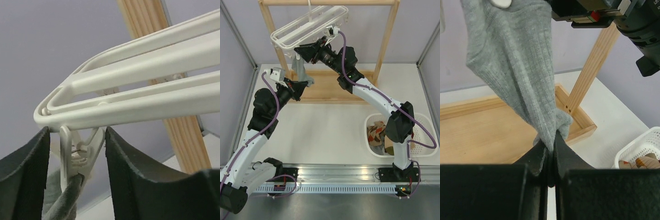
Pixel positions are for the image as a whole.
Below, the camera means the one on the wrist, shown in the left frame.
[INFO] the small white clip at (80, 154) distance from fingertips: 15 millimeters
